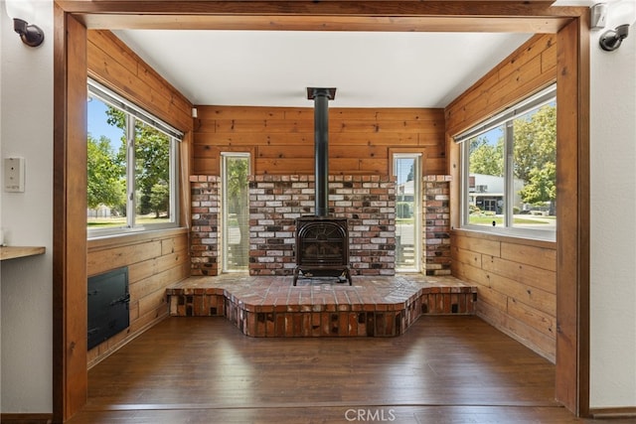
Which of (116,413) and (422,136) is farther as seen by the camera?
(422,136)

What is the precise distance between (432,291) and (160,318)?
262cm

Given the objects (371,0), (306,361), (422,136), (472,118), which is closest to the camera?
(371,0)

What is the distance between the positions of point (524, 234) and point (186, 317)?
3.08 m

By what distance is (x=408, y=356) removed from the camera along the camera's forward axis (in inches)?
86.7

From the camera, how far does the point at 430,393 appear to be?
175 centimetres

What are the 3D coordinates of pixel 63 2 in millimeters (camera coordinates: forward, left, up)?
(1461, 1183, 973)

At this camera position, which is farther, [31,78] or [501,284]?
[501,284]

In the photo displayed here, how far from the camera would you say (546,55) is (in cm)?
217

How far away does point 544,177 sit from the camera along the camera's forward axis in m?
2.35

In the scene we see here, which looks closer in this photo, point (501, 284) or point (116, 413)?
point (116, 413)

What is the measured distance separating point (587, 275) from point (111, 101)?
315 cm

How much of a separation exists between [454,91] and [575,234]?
87.6 inches

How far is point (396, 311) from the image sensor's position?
2.56 metres

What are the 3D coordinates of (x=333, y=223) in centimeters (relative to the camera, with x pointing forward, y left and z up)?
(313, -15, -12)

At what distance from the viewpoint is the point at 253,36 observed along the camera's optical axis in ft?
7.32

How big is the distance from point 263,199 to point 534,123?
8.66 feet

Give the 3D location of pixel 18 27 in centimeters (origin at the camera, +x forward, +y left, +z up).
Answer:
(140, 133, 82)

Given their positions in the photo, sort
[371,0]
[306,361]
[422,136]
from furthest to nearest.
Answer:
[422,136] > [306,361] > [371,0]

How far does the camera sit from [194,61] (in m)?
2.60

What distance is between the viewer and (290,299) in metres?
2.66

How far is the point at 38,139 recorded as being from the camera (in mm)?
1466

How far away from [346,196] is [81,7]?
8.96 feet
